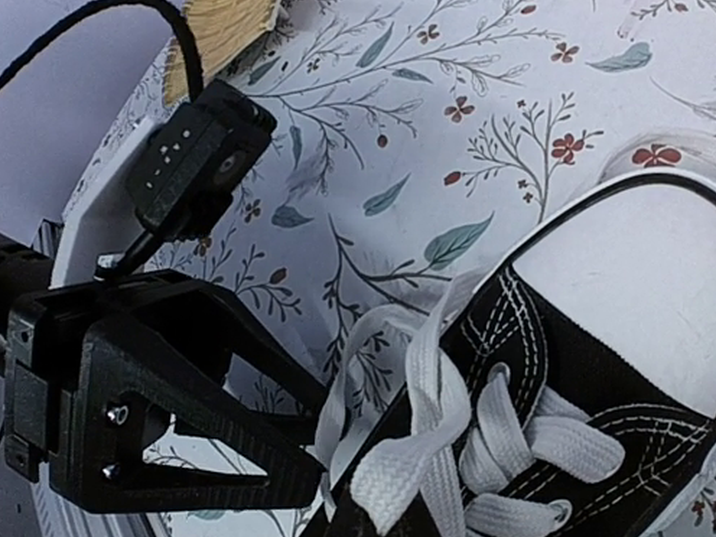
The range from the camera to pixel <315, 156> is 26.0 cm.
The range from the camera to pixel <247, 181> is 29.4 cm.
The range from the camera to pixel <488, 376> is 12.5 cm.
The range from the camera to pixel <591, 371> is 10.3 cm.
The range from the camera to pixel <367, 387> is 19.1 cm.
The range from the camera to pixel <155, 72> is 50.3 cm.
